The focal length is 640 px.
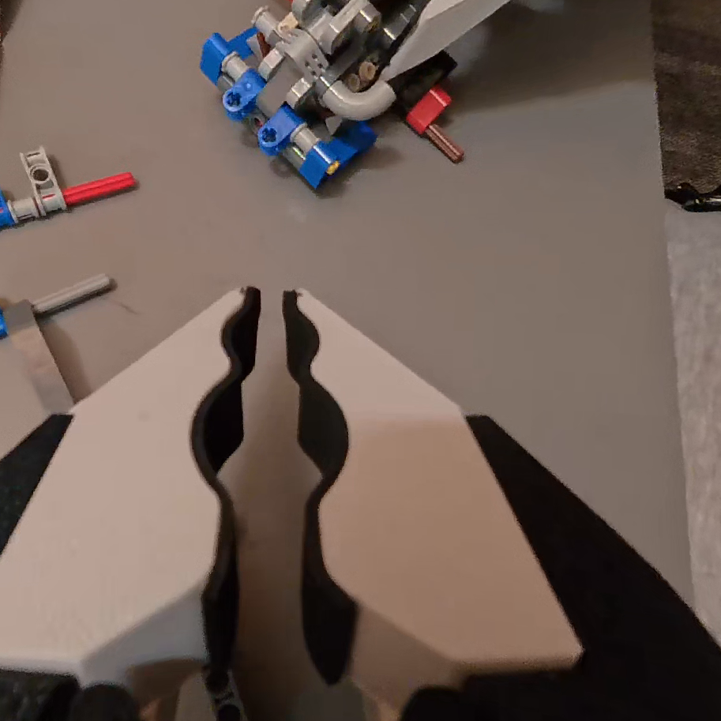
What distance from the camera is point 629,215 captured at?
0.242 m

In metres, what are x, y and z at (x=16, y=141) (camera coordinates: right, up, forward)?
(-0.115, 0.073, 0.198)

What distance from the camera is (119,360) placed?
180 millimetres

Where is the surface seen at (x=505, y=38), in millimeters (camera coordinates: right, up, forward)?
(54, 127, 262)

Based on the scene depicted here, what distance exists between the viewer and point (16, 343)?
157mm

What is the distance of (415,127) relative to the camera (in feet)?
0.755

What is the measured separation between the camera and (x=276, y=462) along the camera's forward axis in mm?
181

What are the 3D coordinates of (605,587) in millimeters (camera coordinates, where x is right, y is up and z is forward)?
(27, -26, 76)

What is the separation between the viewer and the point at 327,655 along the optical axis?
0.252ft

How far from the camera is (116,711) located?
0.184 ft

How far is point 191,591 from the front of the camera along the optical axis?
6.8 centimetres

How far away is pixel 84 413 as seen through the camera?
0.305ft
